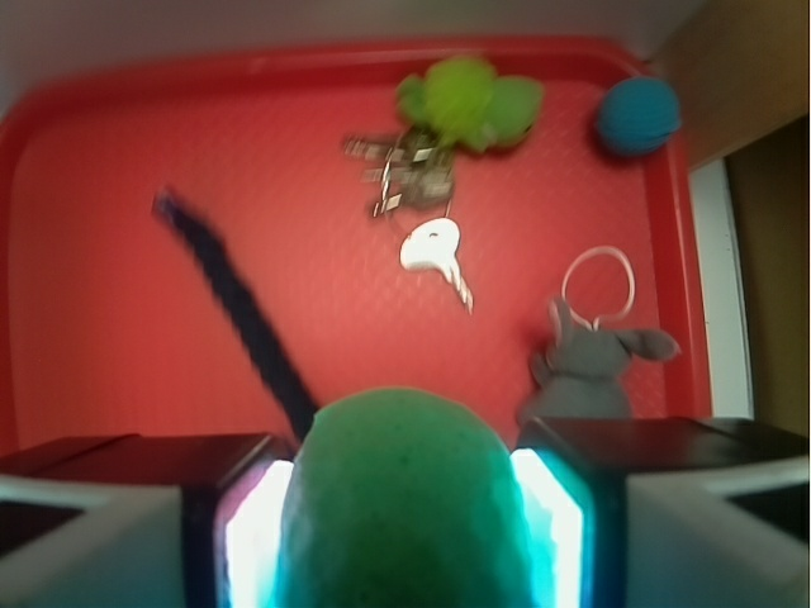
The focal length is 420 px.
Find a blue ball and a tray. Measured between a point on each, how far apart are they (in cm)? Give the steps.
Blue ball: pixel (638, 117), depth ≈ 20.1 cm
Tray: pixel (119, 342), depth ≈ 24.0 cm
Gap in the image plane ≈ 30.7 cm
Depth gap = 24.0 − 20.1 = 3.9 cm
Straight-line distance = √(gap in the image plane² + depth gap²) = √(30.7² + 3.9²) = 30.9 cm
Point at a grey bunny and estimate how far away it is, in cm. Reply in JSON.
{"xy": [578, 373], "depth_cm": 19.8}
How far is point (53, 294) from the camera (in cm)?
24.2
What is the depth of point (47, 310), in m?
0.242
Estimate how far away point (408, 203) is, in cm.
23.4
